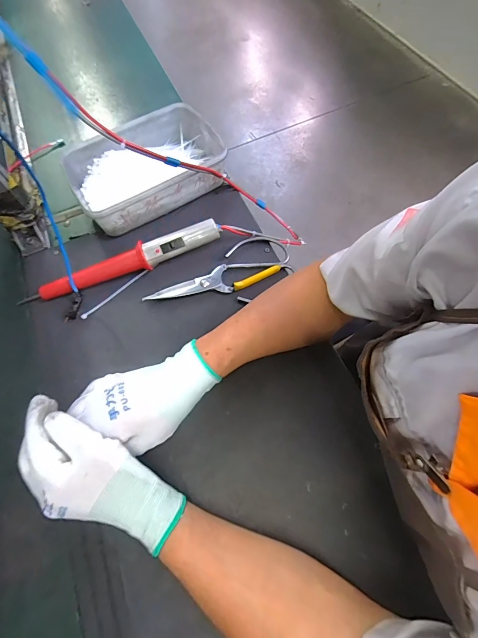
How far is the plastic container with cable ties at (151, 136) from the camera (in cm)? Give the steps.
Opposite edges: (77, 200), (217, 135)
Physical size ~ 24.3 cm
Size in the image = sqrt((217 - 77)**2 + (200 - 135)**2) = 154 px
Focal length ~ 340 px
Distance from the camera = focal length * physical size / size in the image = 340 * 24.3 / 154 = 53.6 cm
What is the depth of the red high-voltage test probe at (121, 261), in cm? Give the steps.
Opposite edges: (21, 301), (218, 238)
Physical size ~ 28.4 cm
Size in the image = sqrt((218 - 21)**2 + (301 - 238)**2) = 207 px
Distance from the camera = focal length * physical size / size in the image = 340 * 28.4 / 207 = 46.6 cm
